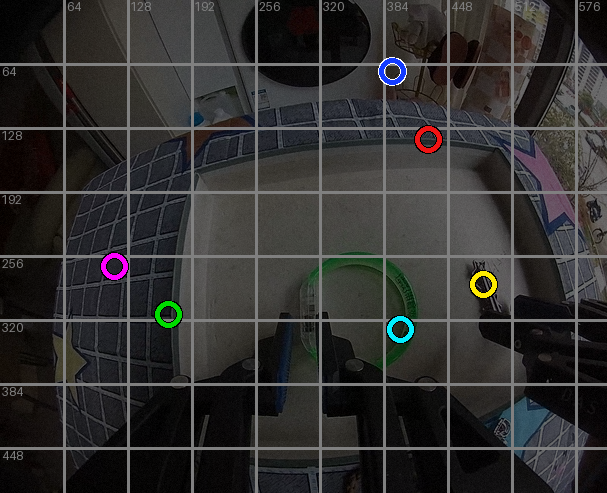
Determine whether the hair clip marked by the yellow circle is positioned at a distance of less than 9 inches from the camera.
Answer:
yep
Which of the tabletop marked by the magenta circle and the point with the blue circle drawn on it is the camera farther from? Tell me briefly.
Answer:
The farther one is the point with the blue circle drawn on it.
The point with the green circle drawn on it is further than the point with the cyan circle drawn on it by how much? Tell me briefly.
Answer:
1.0 inches, approximately.
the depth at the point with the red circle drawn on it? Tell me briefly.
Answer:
About 6.5 inches from the camera.
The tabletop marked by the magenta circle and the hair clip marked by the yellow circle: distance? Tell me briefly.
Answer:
Around 13.8 inches.
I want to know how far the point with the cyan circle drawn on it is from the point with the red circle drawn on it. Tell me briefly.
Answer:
It comes to 6.3 inches.
